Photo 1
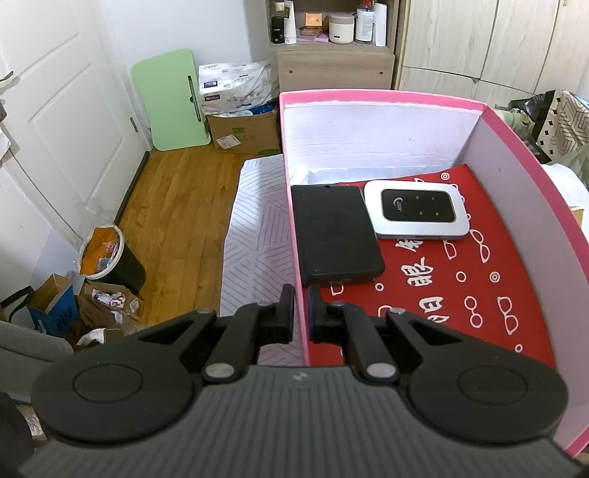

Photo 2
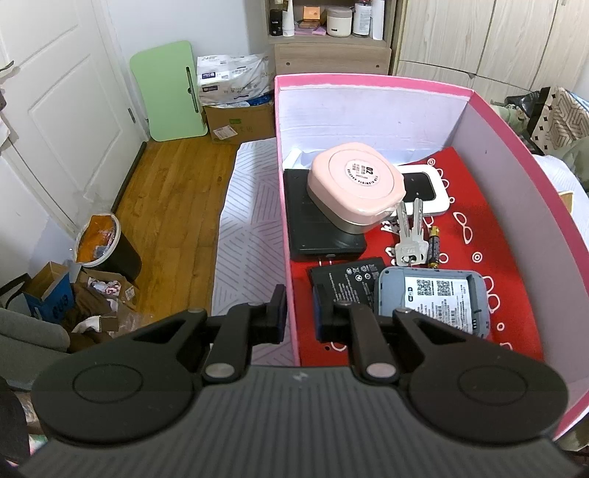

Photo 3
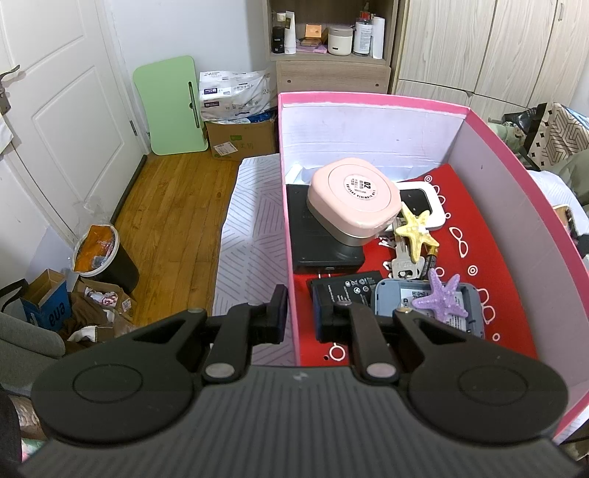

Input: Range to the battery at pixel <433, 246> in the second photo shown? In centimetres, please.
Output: about 21.7 centimeters
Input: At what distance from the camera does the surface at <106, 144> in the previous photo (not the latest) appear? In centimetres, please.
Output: about 110.5 centimeters
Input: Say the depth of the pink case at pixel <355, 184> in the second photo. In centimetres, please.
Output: about 21.1 centimeters
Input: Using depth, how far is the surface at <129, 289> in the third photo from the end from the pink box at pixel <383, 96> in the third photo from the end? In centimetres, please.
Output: about 104.7 centimeters
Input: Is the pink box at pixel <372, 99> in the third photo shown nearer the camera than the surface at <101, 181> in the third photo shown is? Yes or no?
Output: yes
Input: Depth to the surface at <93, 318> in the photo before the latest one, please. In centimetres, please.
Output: about 71.1 centimeters
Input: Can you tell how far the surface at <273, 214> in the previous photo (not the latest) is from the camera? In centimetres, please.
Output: about 24.1 centimeters
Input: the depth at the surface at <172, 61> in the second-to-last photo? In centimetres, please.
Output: about 113.6 centimeters
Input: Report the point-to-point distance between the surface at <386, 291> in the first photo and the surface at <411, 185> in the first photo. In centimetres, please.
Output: about 10.9 centimeters
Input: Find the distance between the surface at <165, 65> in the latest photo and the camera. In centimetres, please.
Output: about 114.2 centimeters
